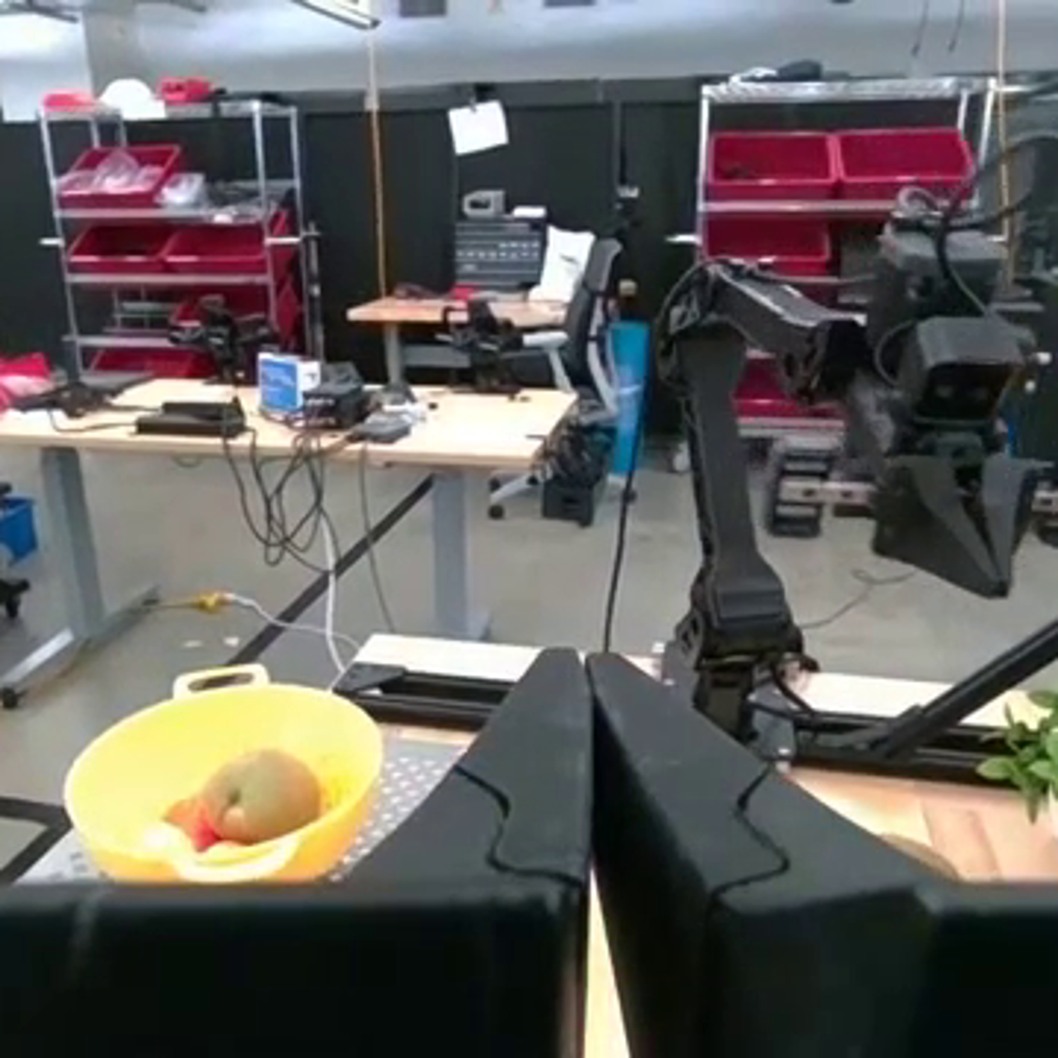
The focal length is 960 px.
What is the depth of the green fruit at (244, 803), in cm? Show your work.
Physical size ≈ 5.7 cm
Endpoints: (207, 819), (313, 774)
Size in pixels = √((313 - 207)² + (819 - 774)²) = 115 px
Depth = focal length × physical size / size in pixels = 960 × 5.7 / 115 = 47.6 cm
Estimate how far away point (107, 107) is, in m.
4.843
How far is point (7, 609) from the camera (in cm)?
318.6
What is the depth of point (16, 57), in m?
5.083
